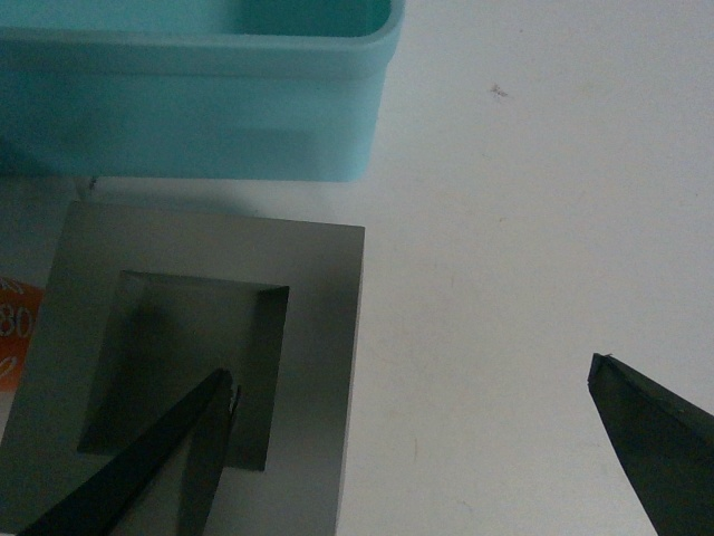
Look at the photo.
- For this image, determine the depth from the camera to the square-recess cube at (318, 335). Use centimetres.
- ~12.9 centimetres
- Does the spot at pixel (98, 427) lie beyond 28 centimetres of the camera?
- no
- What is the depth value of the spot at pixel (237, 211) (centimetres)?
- ~22.6 centimetres
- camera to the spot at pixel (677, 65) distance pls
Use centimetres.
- ~25.0 centimetres
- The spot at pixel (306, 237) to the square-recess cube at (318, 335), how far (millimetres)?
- ~31 millimetres
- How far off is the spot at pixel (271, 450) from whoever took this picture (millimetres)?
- ~120 millimetres
